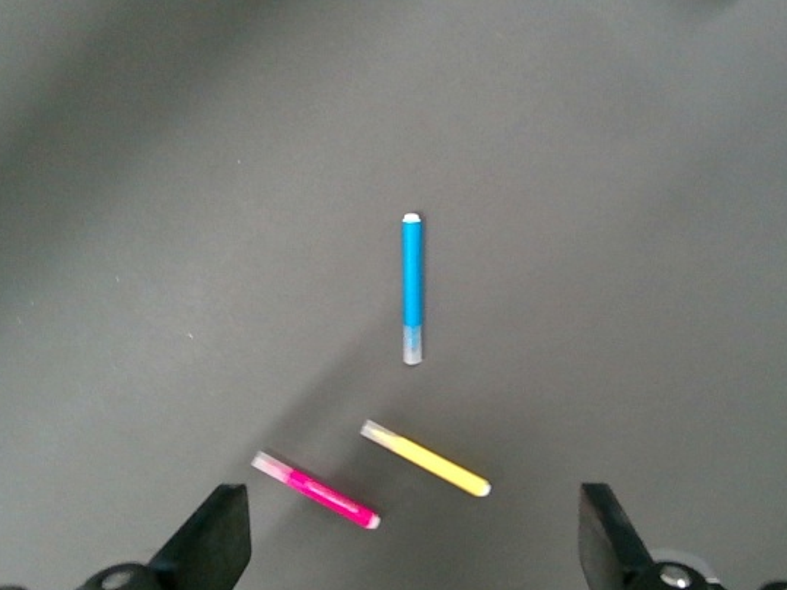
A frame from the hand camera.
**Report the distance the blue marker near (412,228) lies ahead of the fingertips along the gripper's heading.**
I'd say 32.8 cm.

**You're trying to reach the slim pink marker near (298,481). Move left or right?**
It's left for the slim pink marker near (298,481).

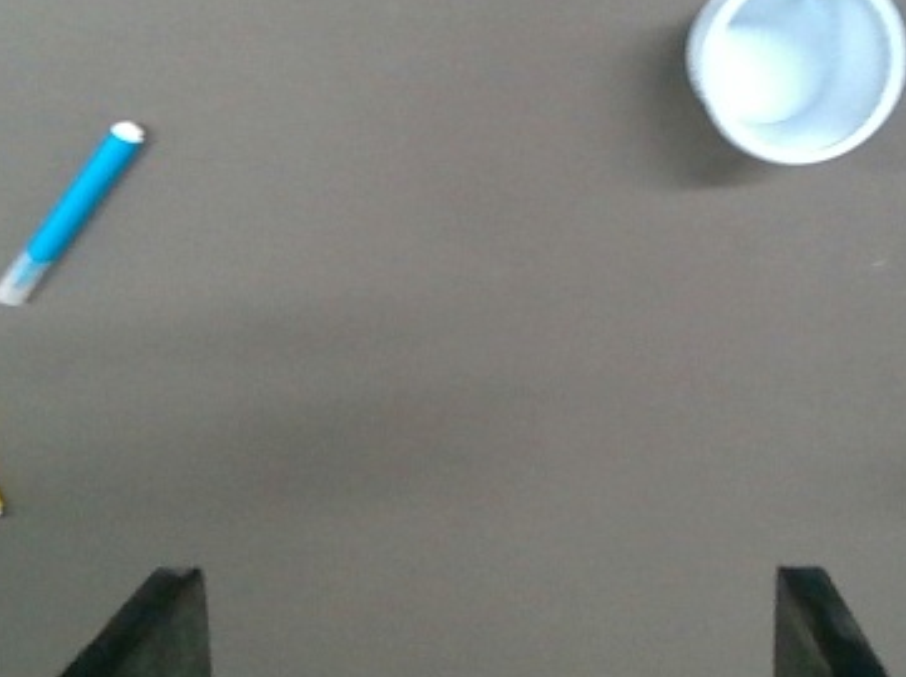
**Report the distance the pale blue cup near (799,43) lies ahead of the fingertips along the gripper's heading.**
I'd say 38.0 cm.

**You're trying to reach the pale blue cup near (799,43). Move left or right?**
It's right for the pale blue cup near (799,43).

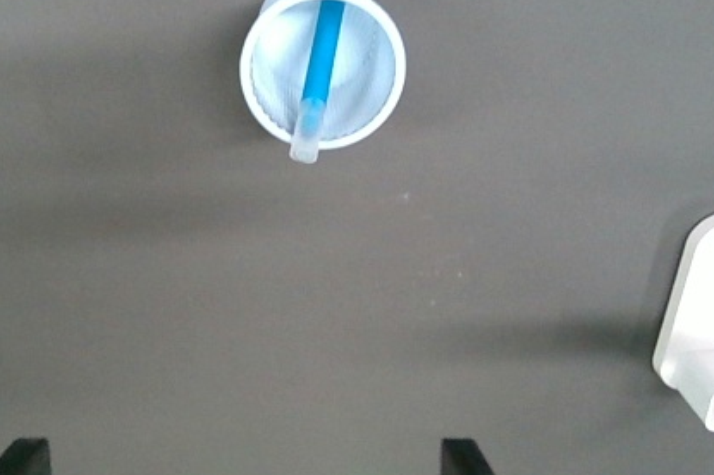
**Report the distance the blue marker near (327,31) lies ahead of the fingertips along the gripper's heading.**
I'd say 26.4 cm.

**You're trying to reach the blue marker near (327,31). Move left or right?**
It's right for the blue marker near (327,31).

